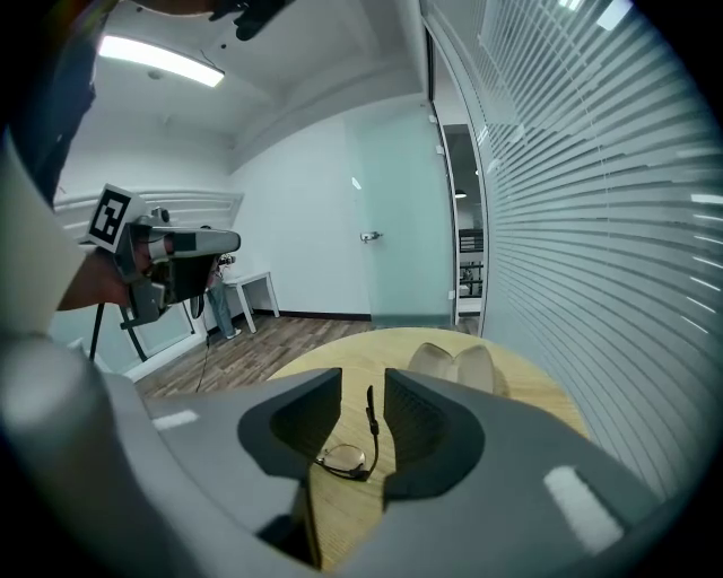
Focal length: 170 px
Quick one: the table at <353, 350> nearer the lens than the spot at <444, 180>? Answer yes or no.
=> yes
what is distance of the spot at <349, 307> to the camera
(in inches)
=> 80.5in
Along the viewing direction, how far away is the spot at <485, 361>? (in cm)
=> 22.4cm
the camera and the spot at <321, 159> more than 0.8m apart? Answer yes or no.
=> yes
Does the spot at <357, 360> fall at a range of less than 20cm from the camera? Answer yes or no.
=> no
